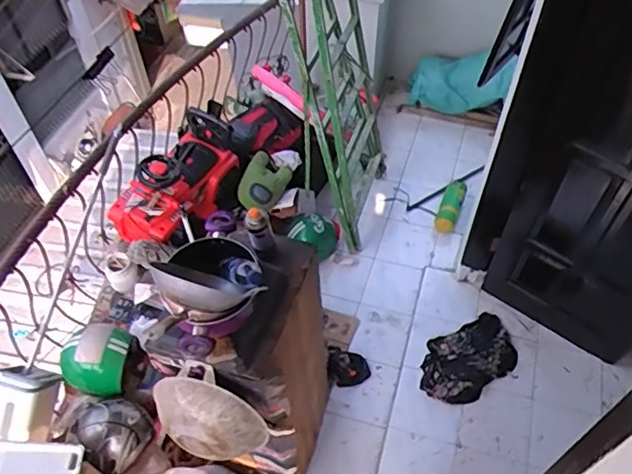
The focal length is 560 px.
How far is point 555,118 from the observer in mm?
1991

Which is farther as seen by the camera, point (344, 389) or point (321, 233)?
point (321, 233)

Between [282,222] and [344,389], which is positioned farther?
[282,222]

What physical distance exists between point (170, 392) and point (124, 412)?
0.548 meters

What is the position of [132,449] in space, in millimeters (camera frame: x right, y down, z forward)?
(-610, 705, 1847)

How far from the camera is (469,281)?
2868 millimetres

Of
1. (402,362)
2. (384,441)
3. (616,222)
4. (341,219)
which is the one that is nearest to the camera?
(616,222)

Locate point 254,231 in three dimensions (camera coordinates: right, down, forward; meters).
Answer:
(-0.166, -0.015, 1.520)

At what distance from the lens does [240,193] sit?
2688 mm

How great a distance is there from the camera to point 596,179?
2.011 metres

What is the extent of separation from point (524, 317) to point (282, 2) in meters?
1.836

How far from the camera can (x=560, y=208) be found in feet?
7.176

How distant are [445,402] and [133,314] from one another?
55.45 inches

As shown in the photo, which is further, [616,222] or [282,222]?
[282,222]

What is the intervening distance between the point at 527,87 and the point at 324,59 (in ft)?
2.640

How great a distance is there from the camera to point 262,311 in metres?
1.384

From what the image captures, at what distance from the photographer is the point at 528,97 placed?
1.998 metres

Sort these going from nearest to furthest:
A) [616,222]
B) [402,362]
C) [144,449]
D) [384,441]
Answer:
1. [144,449]
2. [616,222]
3. [384,441]
4. [402,362]

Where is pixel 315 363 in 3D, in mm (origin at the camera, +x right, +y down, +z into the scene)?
(-3, 474, 2065)

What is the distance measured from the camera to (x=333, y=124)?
2.577m

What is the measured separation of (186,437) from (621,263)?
5.874 ft

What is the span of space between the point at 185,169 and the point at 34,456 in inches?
47.60

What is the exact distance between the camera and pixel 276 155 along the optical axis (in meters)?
2.864
